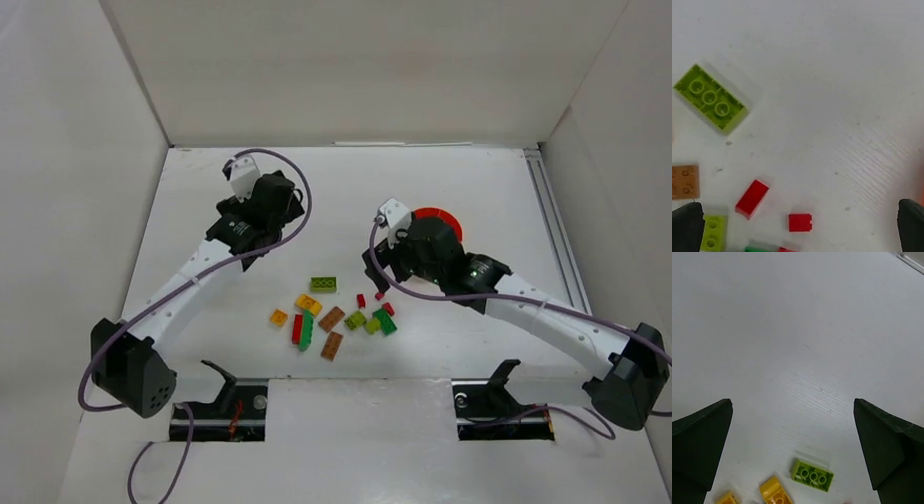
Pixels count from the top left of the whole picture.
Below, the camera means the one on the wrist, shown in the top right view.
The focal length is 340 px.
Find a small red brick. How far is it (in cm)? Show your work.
Position in the image: (752, 198)
Edges: (741, 214), (762, 183)
Size in pixels = √((762 - 741)² + (214 - 183)²) = 37 px
True size ≈ 3.4 cm
Distance = focal length · true size / size in pixels = 340 · 3.4 / 37 = 31.2 cm
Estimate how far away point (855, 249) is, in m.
0.32
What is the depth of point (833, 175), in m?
0.32
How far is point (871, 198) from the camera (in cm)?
32.1
